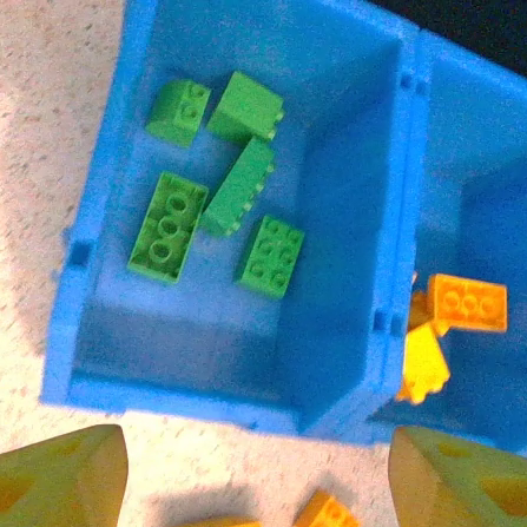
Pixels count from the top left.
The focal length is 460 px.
Which of the two gets the larger horizontal pixel coordinate, the green lego @ (248, 111) or the green brick @ (164, 238)? -> the green lego
If you cropped inward from the right edge of this photo, which would be cut off first, the green brick @ (164, 238) or the green lego @ (248, 111)? -> the green lego
For 'the gripper does not have the yellow lego @ (324, 521) on its ___ side' to be inaccurate in the camera view, which word goes in the blank, right or left? -> right
